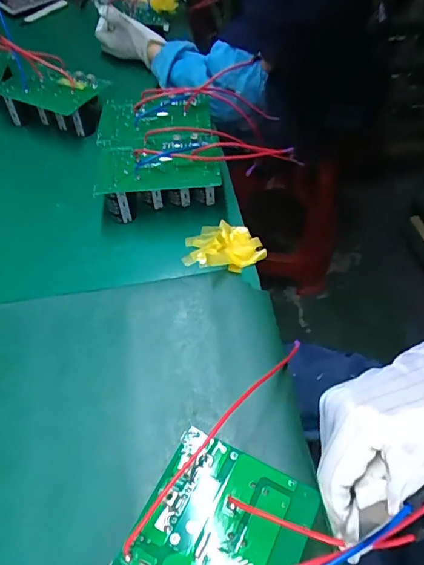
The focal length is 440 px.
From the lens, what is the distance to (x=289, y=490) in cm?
31.8

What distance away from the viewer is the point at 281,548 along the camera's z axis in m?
0.296

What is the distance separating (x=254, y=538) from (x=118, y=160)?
0.455 m

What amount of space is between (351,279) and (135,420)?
41.29 inches

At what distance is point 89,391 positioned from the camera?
1.394ft

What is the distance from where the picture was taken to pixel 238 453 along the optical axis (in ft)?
1.093

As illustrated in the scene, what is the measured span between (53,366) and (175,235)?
0.741 feet

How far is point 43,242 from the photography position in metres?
0.568

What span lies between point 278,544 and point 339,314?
107.2 centimetres

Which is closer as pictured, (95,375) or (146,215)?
(95,375)

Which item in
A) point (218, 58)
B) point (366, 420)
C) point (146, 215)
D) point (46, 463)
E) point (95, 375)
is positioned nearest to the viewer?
point (366, 420)

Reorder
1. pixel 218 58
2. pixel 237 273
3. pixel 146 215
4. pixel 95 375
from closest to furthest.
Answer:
pixel 95 375
pixel 237 273
pixel 146 215
pixel 218 58

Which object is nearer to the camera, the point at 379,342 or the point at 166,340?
the point at 166,340

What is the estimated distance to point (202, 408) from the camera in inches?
16.35

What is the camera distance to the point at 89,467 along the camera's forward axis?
390mm

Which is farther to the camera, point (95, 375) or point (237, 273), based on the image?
point (237, 273)

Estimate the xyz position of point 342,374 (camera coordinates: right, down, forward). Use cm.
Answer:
(17.6, 12.4, 58.9)

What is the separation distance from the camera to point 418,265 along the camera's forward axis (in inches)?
51.04

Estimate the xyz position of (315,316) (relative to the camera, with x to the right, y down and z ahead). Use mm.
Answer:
(308, 102, 1305)

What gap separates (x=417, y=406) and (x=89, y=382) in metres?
0.296

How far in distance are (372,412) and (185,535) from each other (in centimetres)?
15.5

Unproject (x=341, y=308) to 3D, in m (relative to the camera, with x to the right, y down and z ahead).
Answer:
(0.392, 0.078, 1.321)

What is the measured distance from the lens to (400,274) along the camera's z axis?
129.8 cm
